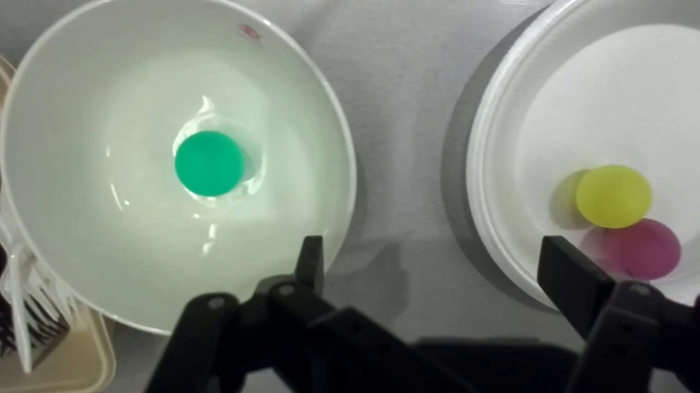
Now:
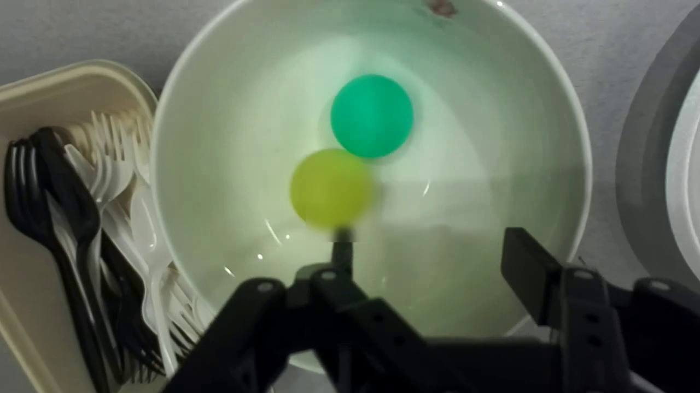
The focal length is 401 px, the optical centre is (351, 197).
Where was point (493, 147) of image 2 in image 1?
[315, 152]
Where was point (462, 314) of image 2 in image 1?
hidden
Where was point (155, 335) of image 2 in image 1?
[9, 305]
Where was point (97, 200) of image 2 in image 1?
out of view
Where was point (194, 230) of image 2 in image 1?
[44, 197]
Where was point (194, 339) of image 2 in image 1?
[53, 315]
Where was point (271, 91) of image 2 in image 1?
[135, 88]
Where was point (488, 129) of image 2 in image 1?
[310, 136]
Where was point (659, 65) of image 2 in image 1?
[454, 103]
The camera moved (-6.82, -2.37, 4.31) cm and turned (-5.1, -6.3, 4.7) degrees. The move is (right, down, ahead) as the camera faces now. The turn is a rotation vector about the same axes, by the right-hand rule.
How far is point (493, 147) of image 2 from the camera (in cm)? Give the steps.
In image 1: (315, 152)
Lens distortion: small
Corrected for the turn = (315, 152) rotated by (5.1, 6.3, -4.7) degrees = (354, 117)
Disparity in x = 354 - 493 = -139 px
Pixels from centre = 354 - 351 = 3 px
Depth = (focal length * move right - pixels from centre * move ahead) / disparity = (401 * (-6.82) - 3 * 4.31) / (-139) = (-2734.82 - 12.93) / (-139) = -2747.75 / (-139) = 19.8 cm
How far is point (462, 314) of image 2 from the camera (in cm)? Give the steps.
In image 1: hidden, so can't triangulate
Estimated depth ~ 19.9 cm
